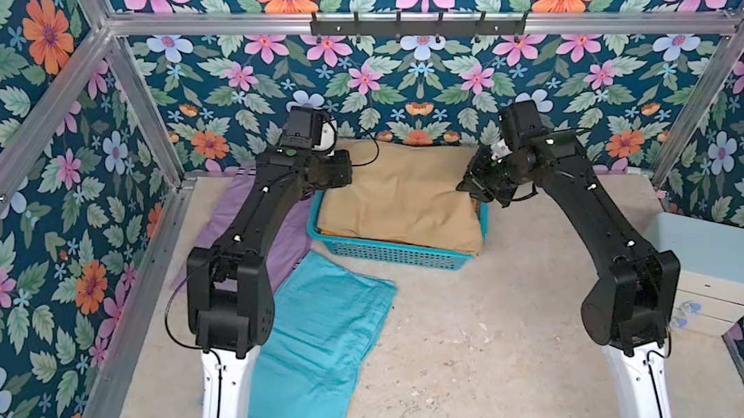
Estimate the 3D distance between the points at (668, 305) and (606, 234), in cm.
11.8
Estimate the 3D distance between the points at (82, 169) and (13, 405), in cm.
40.8
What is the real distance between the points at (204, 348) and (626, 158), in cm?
106.3
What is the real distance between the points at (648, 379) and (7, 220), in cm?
92.6
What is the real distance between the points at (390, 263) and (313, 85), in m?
0.413
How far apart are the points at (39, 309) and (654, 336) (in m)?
0.920
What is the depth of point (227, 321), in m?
0.622
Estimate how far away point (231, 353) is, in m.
0.629
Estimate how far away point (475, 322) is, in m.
0.974
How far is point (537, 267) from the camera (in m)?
1.067
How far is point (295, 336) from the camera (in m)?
0.937
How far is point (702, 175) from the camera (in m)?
1.105
